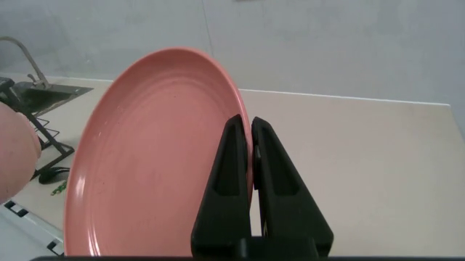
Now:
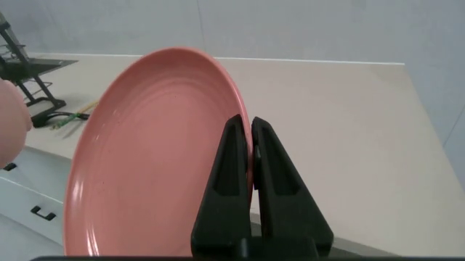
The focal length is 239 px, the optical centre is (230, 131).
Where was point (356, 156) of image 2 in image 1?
out of view
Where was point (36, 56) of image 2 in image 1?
[55, 81]
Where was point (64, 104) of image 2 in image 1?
[71, 152]
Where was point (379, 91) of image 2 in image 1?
[418, 150]
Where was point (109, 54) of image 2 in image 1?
hidden
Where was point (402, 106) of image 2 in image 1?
[450, 178]
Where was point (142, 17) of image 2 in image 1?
[152, 46]
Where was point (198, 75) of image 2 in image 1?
moved
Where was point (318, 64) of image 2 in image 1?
[343, 102]
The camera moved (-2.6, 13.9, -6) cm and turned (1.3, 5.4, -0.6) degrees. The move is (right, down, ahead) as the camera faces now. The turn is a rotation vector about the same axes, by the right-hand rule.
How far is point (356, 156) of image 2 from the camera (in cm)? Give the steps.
In image 1: out of view, so can't triangulate
Depth by eye ≈ 36.6 cm
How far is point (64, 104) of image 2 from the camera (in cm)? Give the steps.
In image 1: (71, 152)
Lens distortion: small
Without the rotation = (71, 152) rotated by (-1.3, -5.4, 0.6) degrees = (36, 157)
Disparity in y = 157 - 104 = 53 px
Pixels from centre = 157 - 131 = 26 px
Depth = (focal length * move down - pixels from centre * move ahead) / disparity = (239 * 13.9 - 26 * (-6)) / 53 = (3322.1 - (-156)) / 53 = 3478.1 / 53 = 65.6 cm
